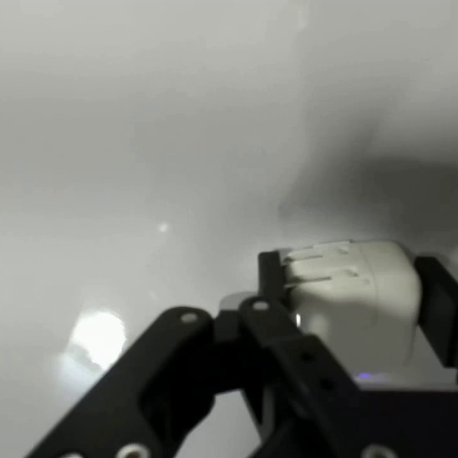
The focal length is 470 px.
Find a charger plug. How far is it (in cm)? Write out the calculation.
Pixel: (347, 306)
Edge pixels: (351, 241), (356, 371)
Span in the image = √((356 − 351)² + (371 − 241)²) = 130 px
Actual span ≈ 4.5 cm
Distance from the camera = focal length × actual span ÷ span in the image = 470 × 4.5 ÷ 130 = 16.3 cm
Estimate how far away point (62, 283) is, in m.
0.190
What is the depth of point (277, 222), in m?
0.173
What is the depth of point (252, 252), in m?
0.181
